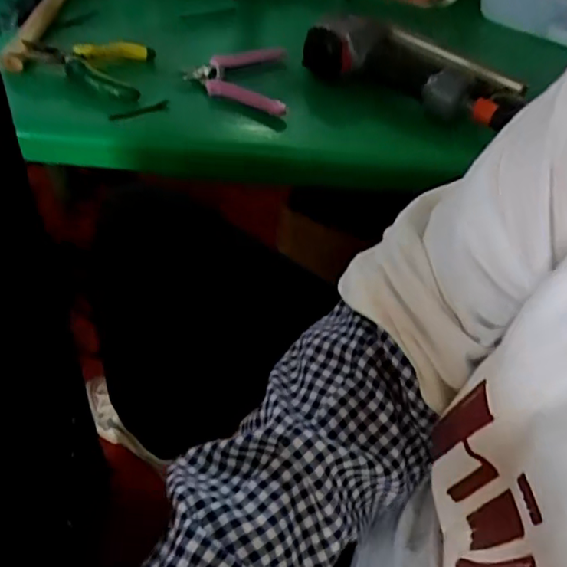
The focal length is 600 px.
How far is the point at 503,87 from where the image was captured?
0.683 m

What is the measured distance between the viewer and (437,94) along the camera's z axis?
0.649 m

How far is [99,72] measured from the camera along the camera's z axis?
64.1 centimetres

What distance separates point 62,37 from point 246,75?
0.228 metres

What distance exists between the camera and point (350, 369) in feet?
1.048

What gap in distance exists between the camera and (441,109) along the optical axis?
0.653m

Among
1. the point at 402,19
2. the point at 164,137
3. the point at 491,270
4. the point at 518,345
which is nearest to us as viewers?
the point at 518,345

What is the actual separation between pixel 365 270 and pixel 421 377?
68 millimetres

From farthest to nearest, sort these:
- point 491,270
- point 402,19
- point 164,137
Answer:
point 402,19 > point 164,137 > point 491,270

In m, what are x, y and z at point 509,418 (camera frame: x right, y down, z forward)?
(0.090, 0.054, 0.240)

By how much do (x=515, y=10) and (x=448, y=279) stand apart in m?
0.631

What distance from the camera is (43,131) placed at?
1.983ft

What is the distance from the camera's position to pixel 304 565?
0.926 feet

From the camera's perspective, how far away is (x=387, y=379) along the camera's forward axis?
31.7 cm

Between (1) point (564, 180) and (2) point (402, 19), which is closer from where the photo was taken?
(1) point (564, 180)

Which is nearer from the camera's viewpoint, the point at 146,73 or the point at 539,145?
the point at 539,145

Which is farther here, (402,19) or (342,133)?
(402,19)

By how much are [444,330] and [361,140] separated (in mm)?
393

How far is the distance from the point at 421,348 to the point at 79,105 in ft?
1.609

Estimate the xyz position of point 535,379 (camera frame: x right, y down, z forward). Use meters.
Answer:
(0.094, 0.036, 0.225)

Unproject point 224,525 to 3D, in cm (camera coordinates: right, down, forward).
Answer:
(-2.6, 10.9, 27.1)

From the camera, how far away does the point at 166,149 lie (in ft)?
1.999

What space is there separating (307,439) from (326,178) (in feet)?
1.268
